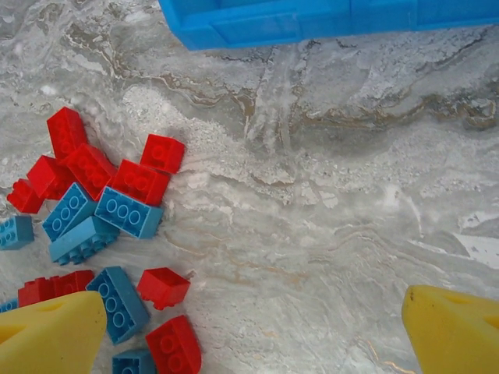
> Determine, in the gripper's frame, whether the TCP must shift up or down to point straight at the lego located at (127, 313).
down
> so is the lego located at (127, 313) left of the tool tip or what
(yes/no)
Yes.
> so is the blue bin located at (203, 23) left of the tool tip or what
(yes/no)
Yes.
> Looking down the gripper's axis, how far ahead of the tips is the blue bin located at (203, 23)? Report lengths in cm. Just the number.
22.0
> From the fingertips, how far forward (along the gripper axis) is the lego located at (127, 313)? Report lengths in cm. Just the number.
13.2
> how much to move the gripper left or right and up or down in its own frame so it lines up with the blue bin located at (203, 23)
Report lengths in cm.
4.0 left; 8.8 up
